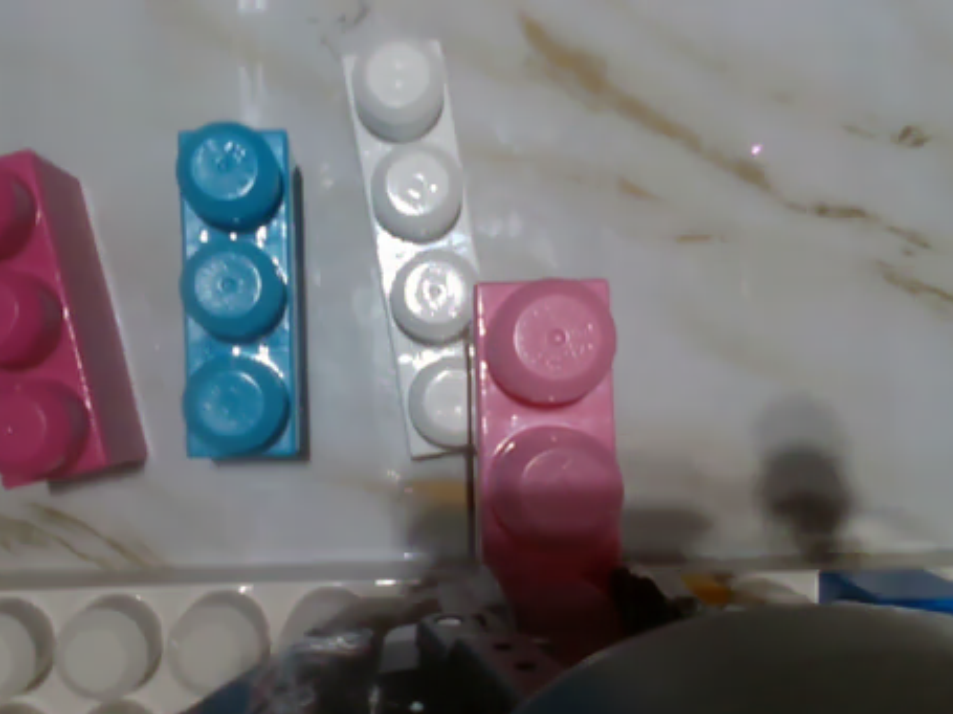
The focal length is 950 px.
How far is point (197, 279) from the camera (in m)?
0.252
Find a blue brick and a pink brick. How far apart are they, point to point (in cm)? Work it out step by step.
Blue brick: at (241, 281), depth ≈ 25.2 cm
Pink brick: at (55, 421), depth ≈ 25.3 cm
Difference in the image plane ≈ 6.2 cm
Depth difference = 25.3 - 25.2 = 0.1 cm
Distance = √(difference in the image plane² + depth difference²) = √(6.2² + 0.1²) = 6.2 cm
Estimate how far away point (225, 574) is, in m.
0.297
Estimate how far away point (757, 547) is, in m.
0.304
